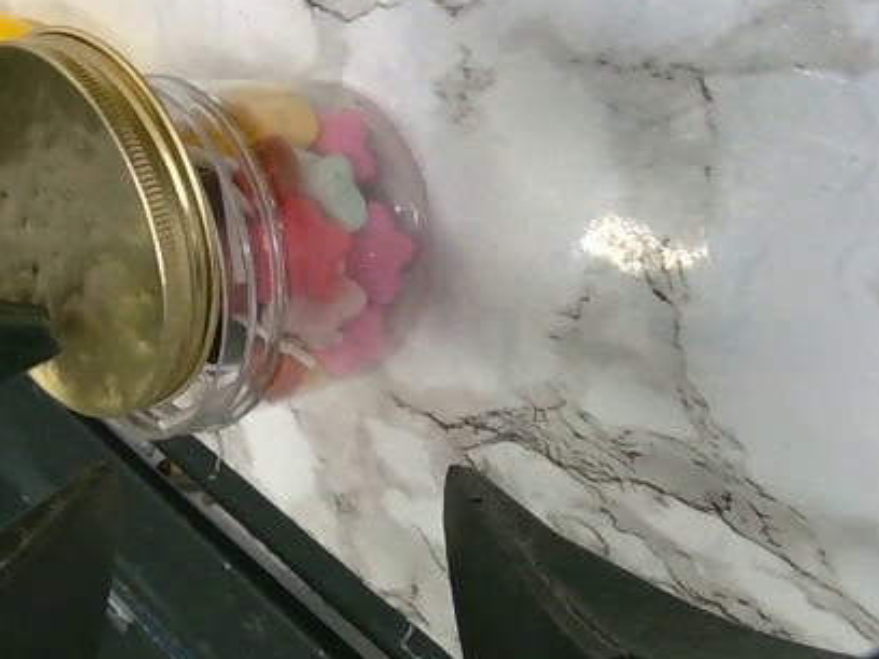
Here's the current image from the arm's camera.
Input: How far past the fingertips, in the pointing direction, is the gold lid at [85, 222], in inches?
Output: 2.1 in
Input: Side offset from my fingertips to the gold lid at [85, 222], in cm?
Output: left: 4.0 cm
